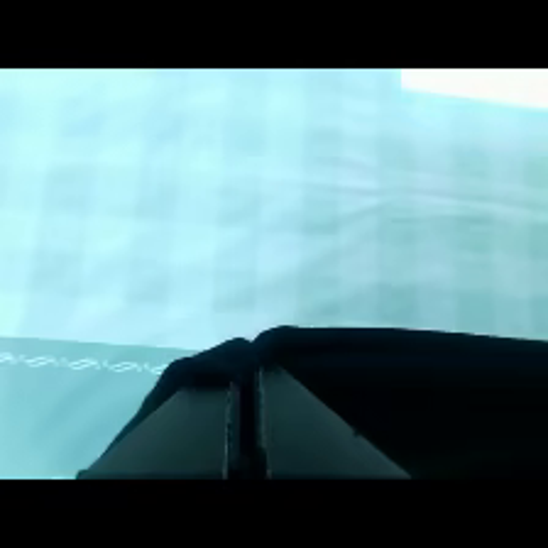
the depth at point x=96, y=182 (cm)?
Looks like 49cm.
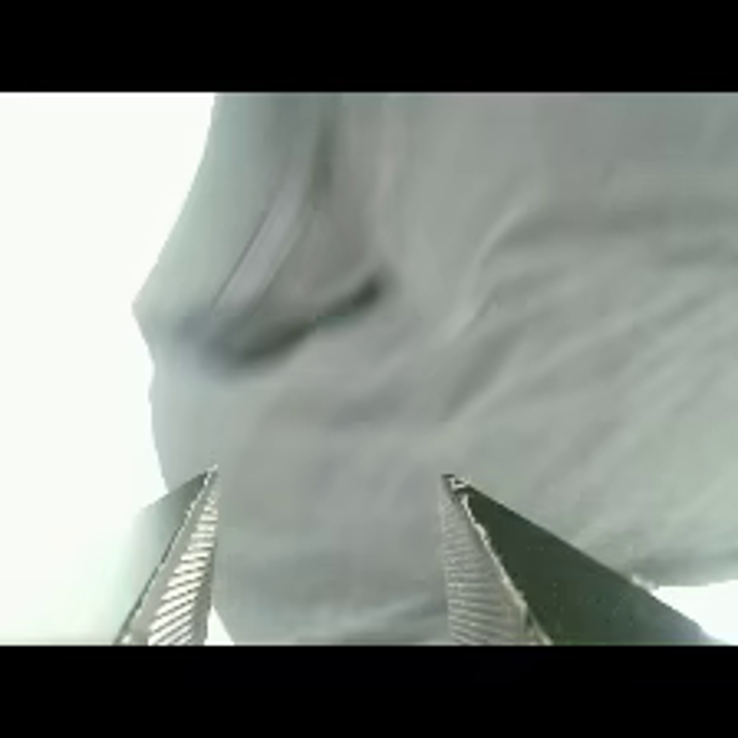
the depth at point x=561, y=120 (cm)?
Looks like 22cm.
